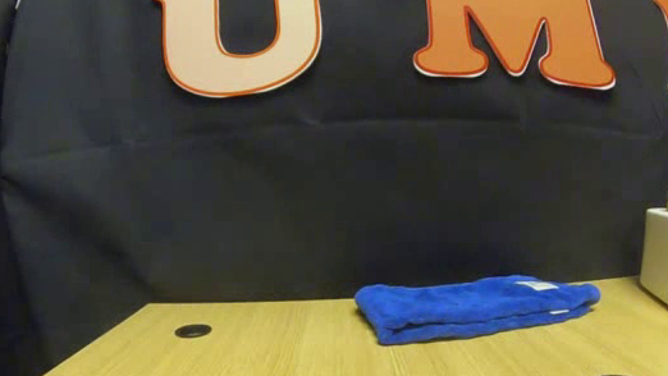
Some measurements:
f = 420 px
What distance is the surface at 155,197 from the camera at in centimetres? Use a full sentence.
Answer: From the viewpoint of this photo, the surface at 155,197 is 65.5 cm away.
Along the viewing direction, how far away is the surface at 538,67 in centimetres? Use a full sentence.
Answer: Measured from the camera, the surface at 538,67 is 59.9 cm away.
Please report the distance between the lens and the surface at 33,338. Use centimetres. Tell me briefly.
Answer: The surface at 33,338 is at a depth of 54.7 cm.
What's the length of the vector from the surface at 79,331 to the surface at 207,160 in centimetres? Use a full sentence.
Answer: As the crow flies, the surface at 79,331 to the surface at 207,160 is 44.5 cm.
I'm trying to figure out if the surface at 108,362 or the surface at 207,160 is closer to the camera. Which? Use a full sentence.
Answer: Of the surface at 207,160 and the surface at 108,362, the one nearer the lens is the surface at 108,362.
